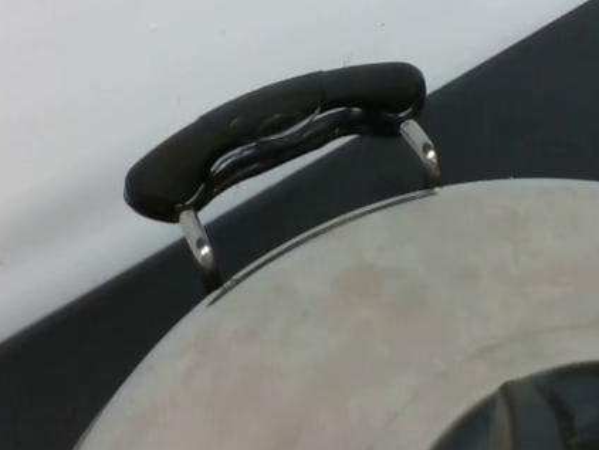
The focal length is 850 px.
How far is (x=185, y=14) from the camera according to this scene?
1.147 feet

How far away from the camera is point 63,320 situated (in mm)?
402

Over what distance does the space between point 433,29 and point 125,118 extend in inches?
6.17

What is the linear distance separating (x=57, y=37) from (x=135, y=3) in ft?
0.106

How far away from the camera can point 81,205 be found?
1.250 feet

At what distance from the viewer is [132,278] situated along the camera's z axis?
0.412 m

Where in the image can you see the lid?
(324, 369)

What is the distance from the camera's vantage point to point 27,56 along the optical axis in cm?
32.7

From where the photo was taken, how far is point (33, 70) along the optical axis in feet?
1.087

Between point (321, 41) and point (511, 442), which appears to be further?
point (321, 41)

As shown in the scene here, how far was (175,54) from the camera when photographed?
358 millimetres

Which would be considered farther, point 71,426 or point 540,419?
point 71,426

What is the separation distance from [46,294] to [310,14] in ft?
0.572

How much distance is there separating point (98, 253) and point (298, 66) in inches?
4.97

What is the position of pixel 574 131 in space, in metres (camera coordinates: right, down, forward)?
(0.126, -0.043, 0.390)

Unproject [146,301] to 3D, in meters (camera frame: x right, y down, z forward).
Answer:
(-0.071, 0.036, 0.402)

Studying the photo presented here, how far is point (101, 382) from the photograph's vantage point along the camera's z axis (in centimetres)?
37.4
